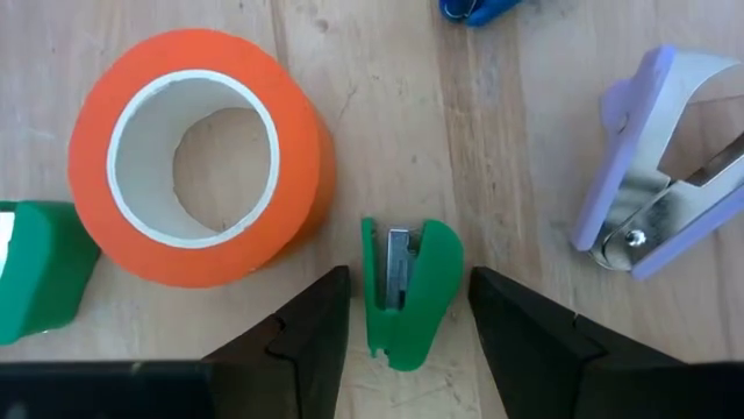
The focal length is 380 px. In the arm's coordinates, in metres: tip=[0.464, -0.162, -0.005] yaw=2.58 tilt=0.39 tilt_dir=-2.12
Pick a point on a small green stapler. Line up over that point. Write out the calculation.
Small green stapler: pixel (405, 289)
Where the gripper would land: (409, 278)
Offset right in the picture ~ -0.001 m
Offset up in the picture ~ -0.002 m
Picture right, in the arm's axes = (cos(yaw), sin(yaw)) = (cos(2.58), sin(2.58)) = (-0.846, 0.533)
Picture up, in the arm's axes = (-sin(yaw), cos(yaw)) = (-0.533, -0.846)
Move = offset right * picture right + offset up * picture up = -0.001 * (-0.846, 0.533) + (-0.002) * (-0.533, -0.846) = (0.002, 0.001) m
Target = tip + move = (0.464, -0.162) + (0.002, 0.001) = (0.466, -0.161) m
Length of the move = sqrt(0.002**2 + 0.001**2) = 0.002 m
Lined up to begin with (within 0.02 m)? 0.002 < 0.02, so yes
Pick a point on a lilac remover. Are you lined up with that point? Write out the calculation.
Lilac remover: pixel (629, 142)
Where the gripper would land: (409, 278)
Offset right in the picture ~ 0.053 m
Offset up in the picture ~ 0.036 m
Picture right, in the arm's axes = (cos(yaw), sin(yaw)) = (cos(2.58), sin(2.58)) = (-0.846, 0.533)
Picture up, in the arm's axes = (-sin(yaw), cos(yaw)) = (-0.533, -0.846)
Move = offset right * picture right + offset up * picture up = 0.053 * (-0.846, 0.533) + 0.036 * (-0.533, -0.846) = (-0.064, -0.002) m
Target = tip + move = (0.464, -0.162) + (-0.064, -0.002) = (0.400, -0.164) m
Length of the move = sqrt((-0.064)**2 + (-0.002)**2) = 0.064 m
Lined up (within 0.02 m)? 0.064 >= 0.02, so no
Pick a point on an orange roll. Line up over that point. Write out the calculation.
Orange roll: pixel (199, 157)
Where the gripper would land: (409, 278)
Offset right in the picture ~ -0.060 m
Offset up in the picture ~ 0.035 m
Picture right, in the arm's axes = (cos(yaw), sin(yaw)) = (cos(2.58), sin(2.58)) = (-0.846, 0.533)
Picture up, in the arm's axes = (-sin(yaw), cos(yaw)) = (-0.533, -0.846)
Move = offset right * picture right + offset up * picture up = -0.060 * (-0.846, 0.533) + 0.035 * (-0.533, -0.846) = (0.032, -0.062) m
Target = tip + move = (0.464, -0.162) + (0.032, -0.062) = (0.496, -0.224) m
Length of the move = sqrt(0.032**2 + (-0.062)**2) = 0.070 m
Lined up to begin with (within 0.02 m)? 0.070 >= 0.02, so no
